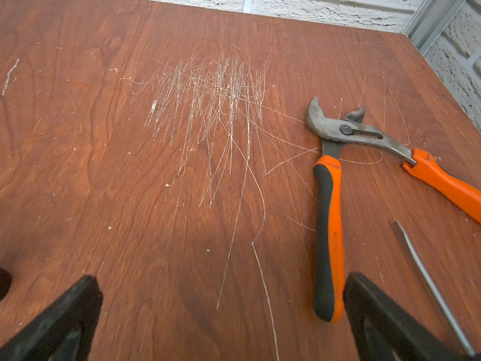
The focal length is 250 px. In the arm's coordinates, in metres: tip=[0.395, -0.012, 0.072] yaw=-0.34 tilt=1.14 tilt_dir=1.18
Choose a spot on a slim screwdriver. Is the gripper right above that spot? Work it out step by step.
Slim screwdriver: at (432, 286)
Where the gripper would land: (215, 314)
Offset right in the image ≈ 0.141 m
Offset up in the image ≈ 0.017 m
Image right, in the arm's axes = (cos(yaw), sin(yaw)) = (cos(-0.34), sin(-0.34)) = (0.943, -0.333)
Image up, in the arm's axes = (-sin(yaw), cos(yaw)) = (0.333, 0.943)
Move = offset right · image right + offset up · image up = 0.141 · (0.943, -0.333) + 0.017 · (0.333, 0.943) = (0.139, -0.031) m
Target = tip + move = (0.395, -0.012) + (0.139, -0.031) = (0.534, -0.043) m
Length of the move = √(0.139² + (-0.031)²) = 0.142 m
Lined up (within 0.02 m)? 0.142 ≥ 0.02, so no
